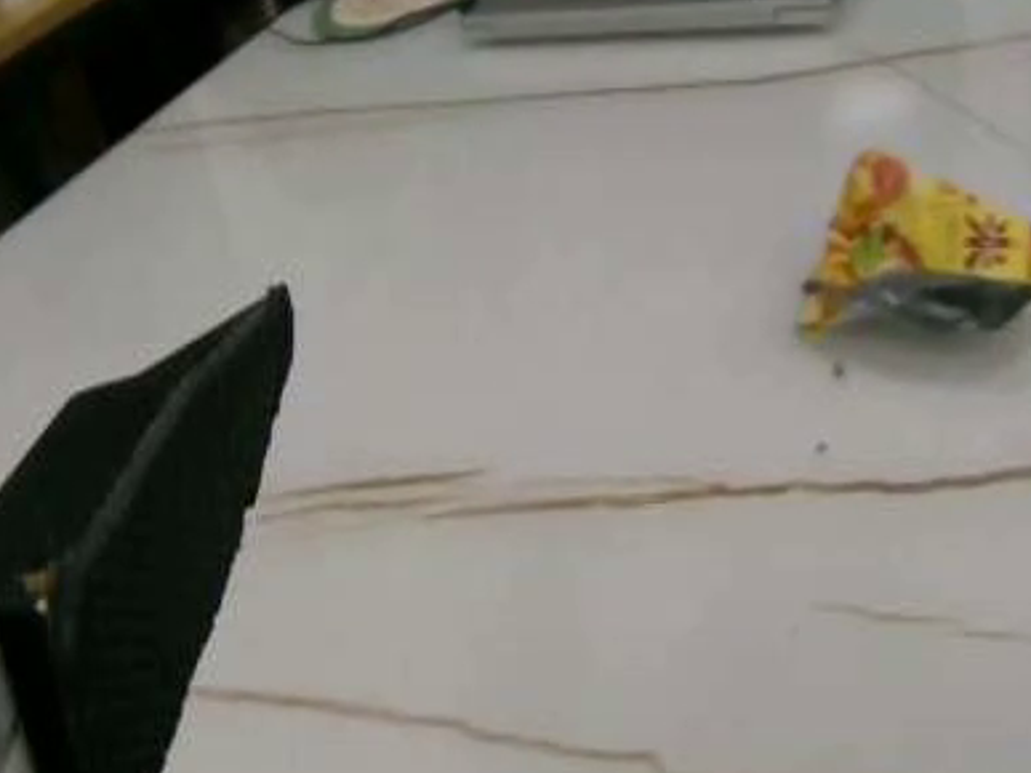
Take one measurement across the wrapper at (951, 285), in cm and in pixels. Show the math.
Physical size ≈ 8.8 cm
Edge pixels: (827, 236), (1018, 312)
Size in pixels = √((1018 − 827)² + (312 − 236)²) = 206 px
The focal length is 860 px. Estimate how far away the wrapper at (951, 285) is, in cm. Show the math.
Distance = focal length × physical size / size in pixels = 860 × 8.8 / 206 = 36.7 cm
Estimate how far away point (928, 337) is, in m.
0.368
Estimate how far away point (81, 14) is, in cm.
147.1
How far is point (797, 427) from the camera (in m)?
0.351
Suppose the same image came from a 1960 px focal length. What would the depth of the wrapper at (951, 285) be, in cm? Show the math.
Distance = focal length × physical size / size in pixels = 1960 × 8.8 / 206 = 83.7 cm
